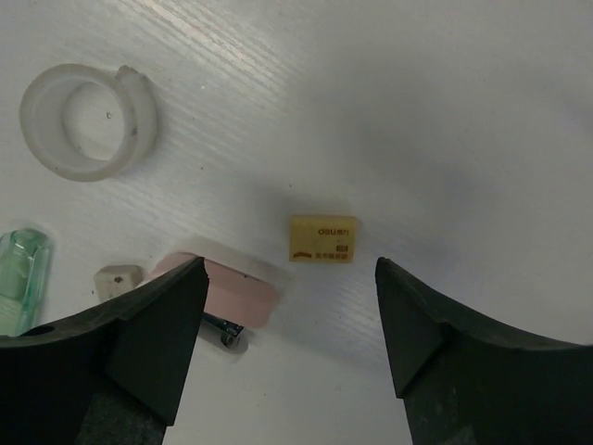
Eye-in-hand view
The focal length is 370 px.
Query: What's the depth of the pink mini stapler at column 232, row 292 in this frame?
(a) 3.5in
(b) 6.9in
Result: (b) 6.9in
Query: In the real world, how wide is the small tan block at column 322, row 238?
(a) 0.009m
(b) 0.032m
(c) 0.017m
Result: (b) 0.032m
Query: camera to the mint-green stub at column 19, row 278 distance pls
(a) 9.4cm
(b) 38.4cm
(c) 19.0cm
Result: (c) 19.0cm
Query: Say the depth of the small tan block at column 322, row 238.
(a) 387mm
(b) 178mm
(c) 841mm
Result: (b) 178mm
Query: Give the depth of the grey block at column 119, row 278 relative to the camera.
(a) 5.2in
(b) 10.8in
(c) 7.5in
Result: (c) 7.5in
